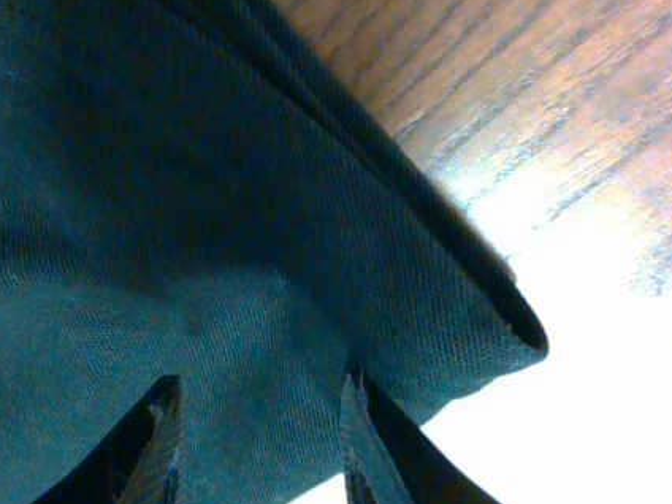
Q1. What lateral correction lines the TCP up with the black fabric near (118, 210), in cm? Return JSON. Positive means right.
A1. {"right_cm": -2.9}

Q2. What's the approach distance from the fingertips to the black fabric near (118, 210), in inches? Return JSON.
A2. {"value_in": 1.0}

